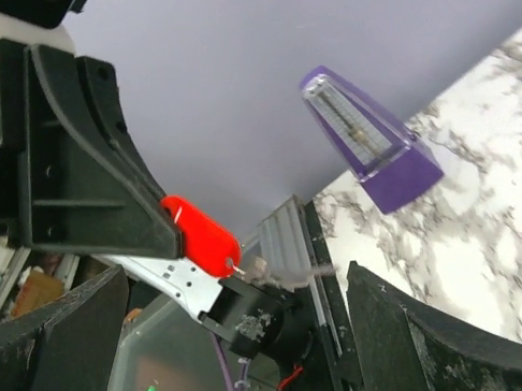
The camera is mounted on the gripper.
### If the image's left-right axis were kept as is, which side of the purple metronome would the red tag at pixel <211, 245> be on: right or left?
Left.

### If someone said the purple metronome is to the right of the red tag at pixel <211, 245> in this photo, would they be right?
Yes.

### If both were the same real size, which would look smaller in the photo: the red tag at pixel <211, 245> or the purple metronome?
The purple metronome.

### Which of the purple metronome or the red tag at pixel <211, 245> would a wiper moving upward from the image's bottom border reach sooner?
The red tag.

### Applying a synthetic depth-of-field filter focused right near the lens, which would lose more detail, the purple metronome or the red tag at pixel <211, 245>?
The purple metronome.

### Rejecting the object shown lower in the frame, which of the purple metronome or the red tag at pixel <211, 245> would be chosen?
The purple metronome.

